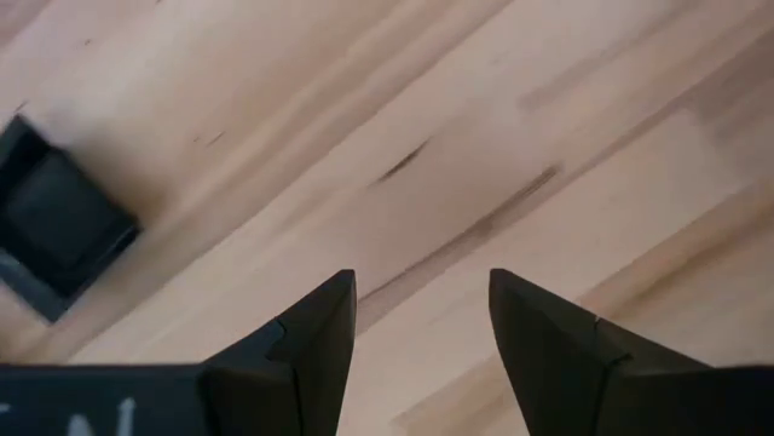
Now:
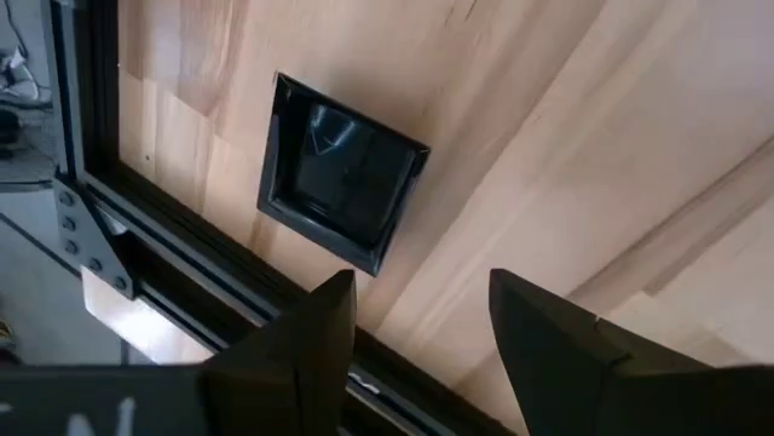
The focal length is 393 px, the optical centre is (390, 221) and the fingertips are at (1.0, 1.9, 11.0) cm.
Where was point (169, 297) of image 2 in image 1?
out of view
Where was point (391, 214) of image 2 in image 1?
[96, 269]
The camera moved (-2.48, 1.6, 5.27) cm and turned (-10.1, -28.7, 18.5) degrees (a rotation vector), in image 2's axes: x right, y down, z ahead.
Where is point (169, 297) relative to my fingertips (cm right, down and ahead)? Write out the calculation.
Same point in image 1: out of view, so can't triangulate
Depth ≈ 24.4 cm
Right of the camera = (x - centre x) × depth / focal length = (169 - 390) × 24.4 / 393 = -13.7 cm
Down from the camera = (y - centre y) × depth / focal length = (297 - 221) × 24.4 / 393 = 4.7 cm
From the fingertips = (right, down, depth) - fingertips = (-13.7, 4.7, 24.4) - (1.0, 1.9, 11.0) = (-14.7, 2.8, 13.4) cm
Is that point where the fingertips would close? no
